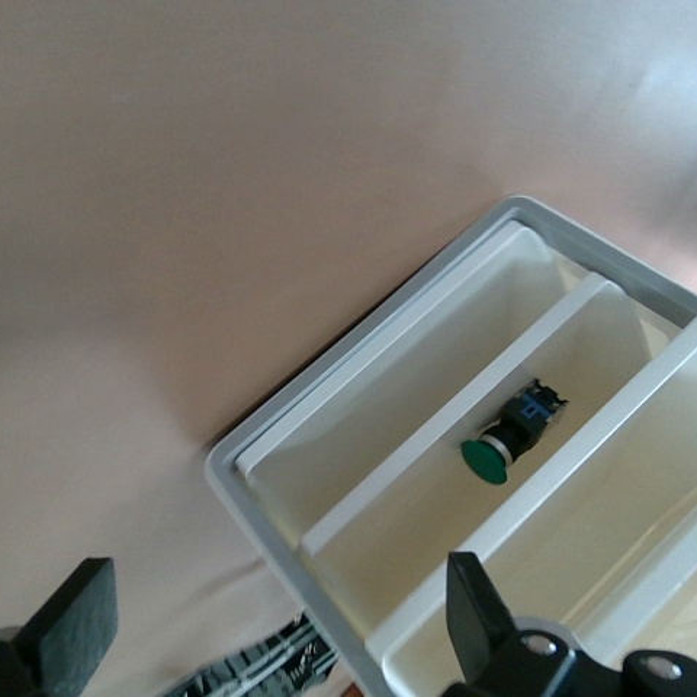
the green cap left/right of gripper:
right
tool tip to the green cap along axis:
214mm
